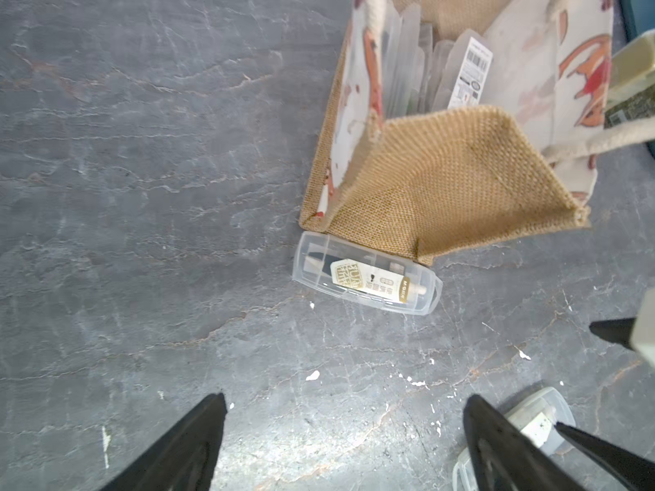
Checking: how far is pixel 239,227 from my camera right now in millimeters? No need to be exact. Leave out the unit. 236
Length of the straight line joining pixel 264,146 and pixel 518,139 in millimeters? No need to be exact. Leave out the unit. 198
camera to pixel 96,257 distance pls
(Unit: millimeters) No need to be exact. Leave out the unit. 213
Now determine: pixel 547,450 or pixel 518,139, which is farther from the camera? pixel 547,450
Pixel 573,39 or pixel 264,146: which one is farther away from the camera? pixel 264,146
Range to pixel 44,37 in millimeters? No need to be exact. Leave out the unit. 229
